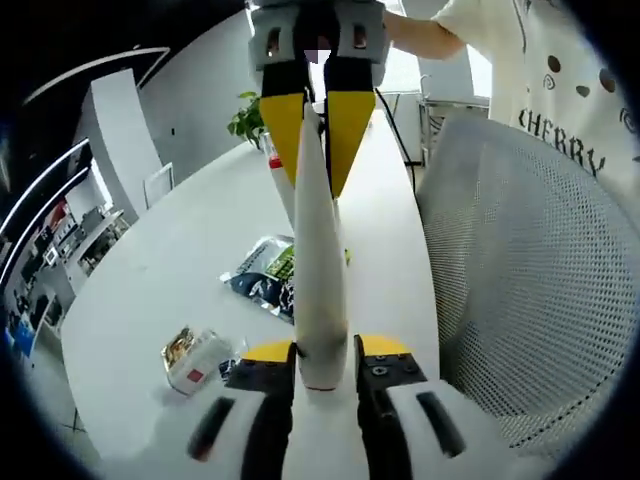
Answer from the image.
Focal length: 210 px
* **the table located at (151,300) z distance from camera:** 28 centimeters.
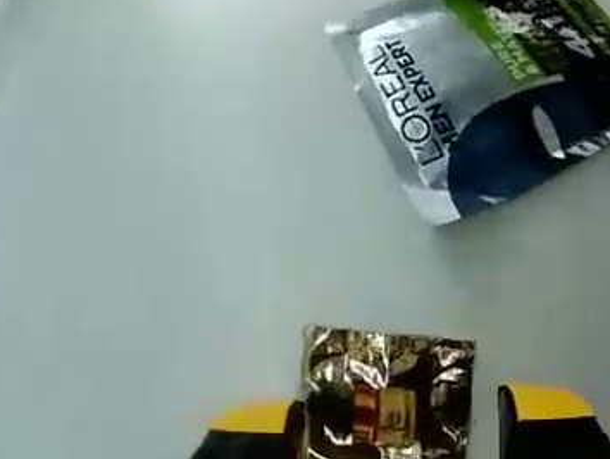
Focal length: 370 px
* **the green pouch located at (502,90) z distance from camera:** 13 centimeters.
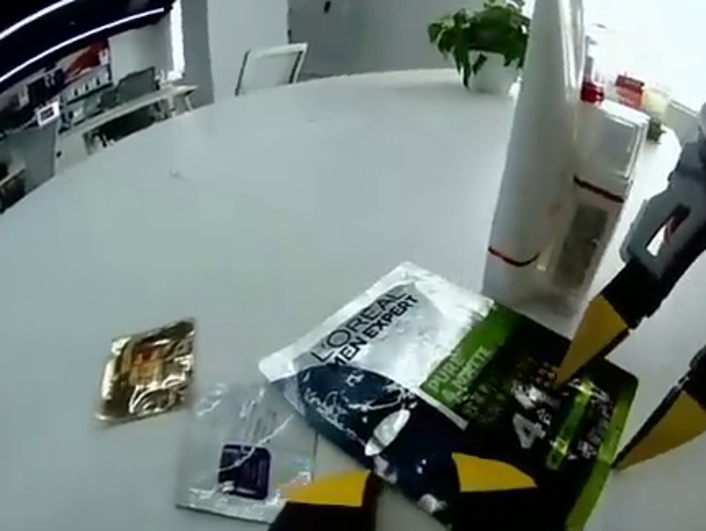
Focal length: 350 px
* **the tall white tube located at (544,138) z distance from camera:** 13 centimeters.
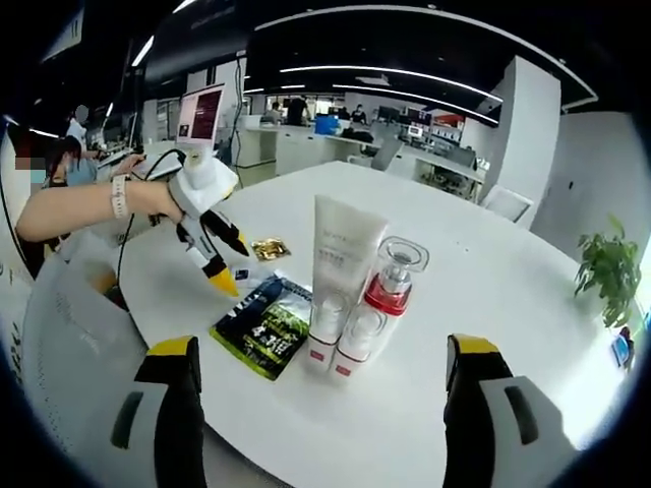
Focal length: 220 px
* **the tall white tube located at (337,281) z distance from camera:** 18 centimeters.
